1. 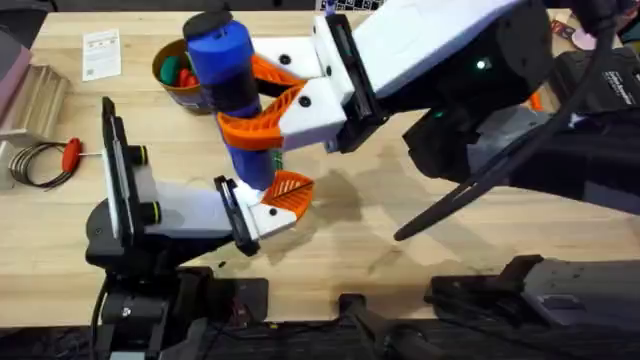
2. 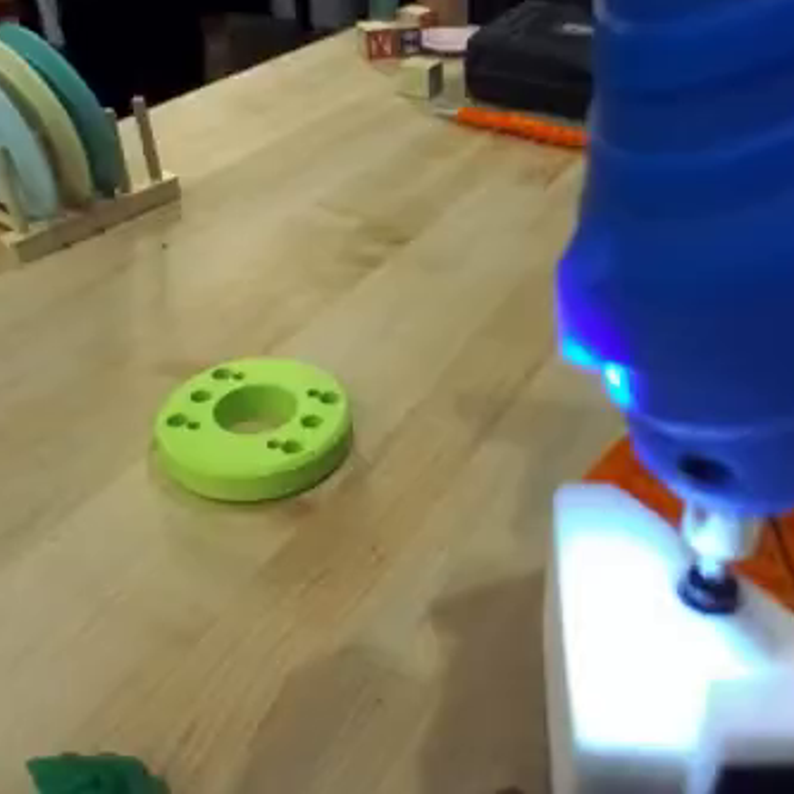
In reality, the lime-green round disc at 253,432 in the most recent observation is 8.8 cm wide.
